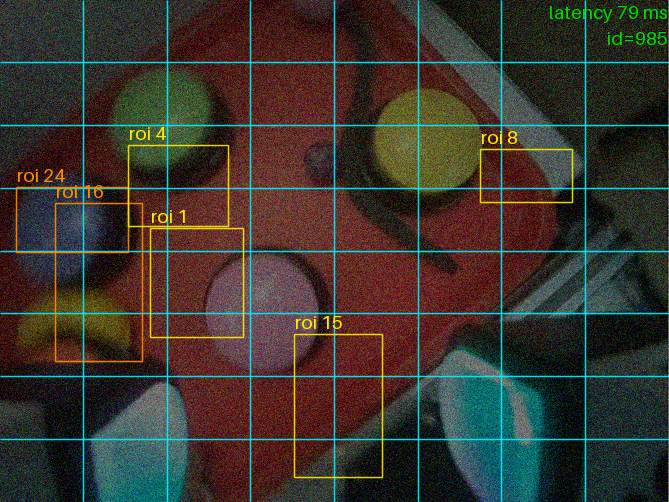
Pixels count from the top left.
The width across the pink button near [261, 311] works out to seven centimetres.
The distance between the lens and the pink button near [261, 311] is twenty-two centimetres.
